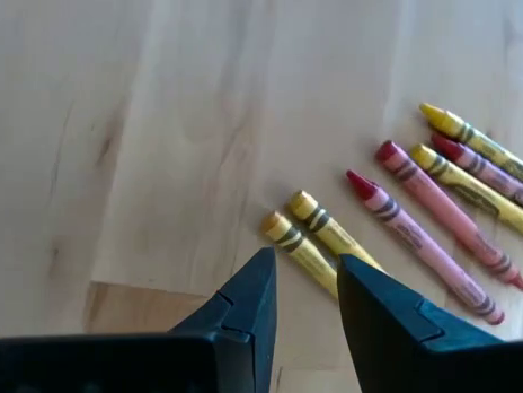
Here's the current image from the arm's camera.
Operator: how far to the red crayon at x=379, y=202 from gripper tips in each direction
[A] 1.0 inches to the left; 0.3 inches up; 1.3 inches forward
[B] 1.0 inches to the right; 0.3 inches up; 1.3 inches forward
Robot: [B]
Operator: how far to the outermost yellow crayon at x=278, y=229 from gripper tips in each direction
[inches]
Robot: 0.5 inches to the left; 0.1 inches up; 0.9 inches forward
